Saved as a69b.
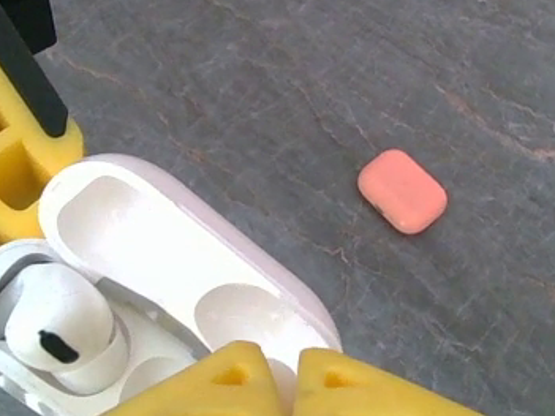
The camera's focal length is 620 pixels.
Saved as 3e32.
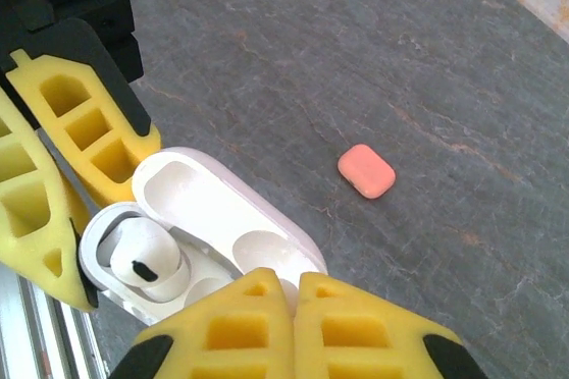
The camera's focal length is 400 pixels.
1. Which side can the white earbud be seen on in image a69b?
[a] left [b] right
[a]
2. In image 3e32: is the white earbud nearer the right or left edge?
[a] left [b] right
[a]
